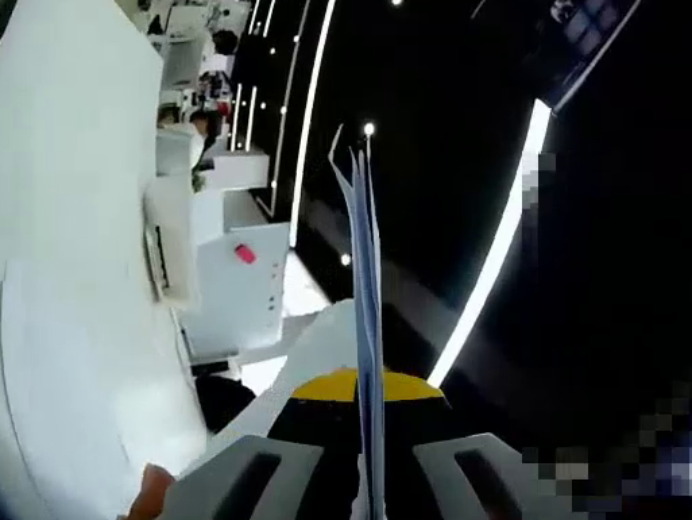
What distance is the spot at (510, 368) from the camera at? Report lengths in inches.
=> roughly 84.0 in
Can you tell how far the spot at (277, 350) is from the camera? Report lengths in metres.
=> roughly 3.559 m
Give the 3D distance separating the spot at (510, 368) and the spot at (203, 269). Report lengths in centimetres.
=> roughly 252.0 cm
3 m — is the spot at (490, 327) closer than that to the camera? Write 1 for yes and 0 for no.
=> 1
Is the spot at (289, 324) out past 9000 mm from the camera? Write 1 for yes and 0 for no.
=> 0
